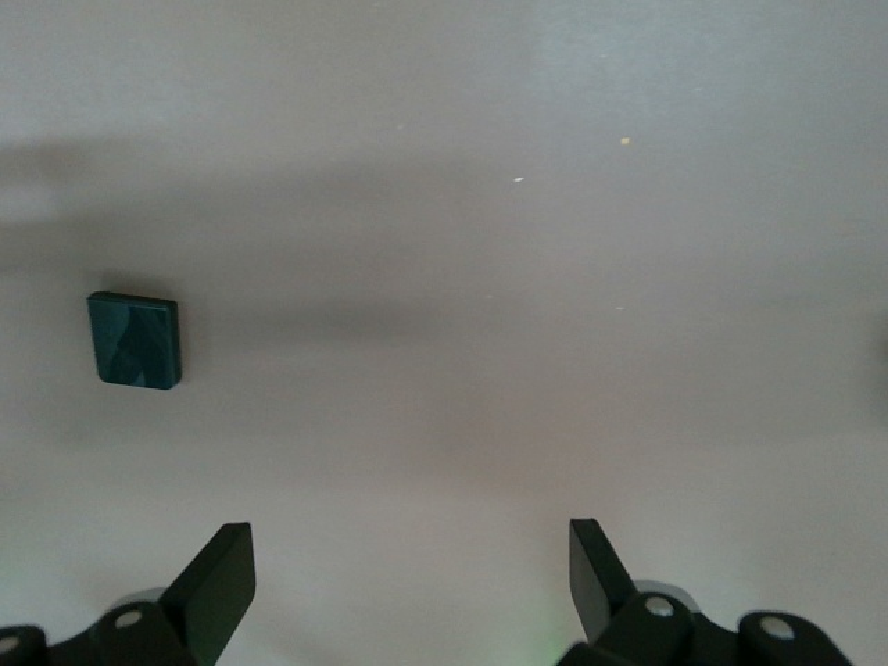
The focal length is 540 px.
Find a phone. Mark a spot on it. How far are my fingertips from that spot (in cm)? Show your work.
Where the fingertips would meet: pixel (411, 530), depth ≈ 16.4 cm
Phone: pixel (138, 342), depth ≈ 46.8 cm
Ahead = object depth − fingertip depth = 46.8 − 16.4 = 30.4 cm
Right of the fingertips ≈ -26.1 cm
Down from the fingertips ≈ -5.4 cm
Distance = √(ahead² + right² + down²) = √(30.4² + (-26.1)² + (-5.4)²) = 40.4 cm
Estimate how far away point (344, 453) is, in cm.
52.1
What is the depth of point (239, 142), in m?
0.415
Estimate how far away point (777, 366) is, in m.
0.460
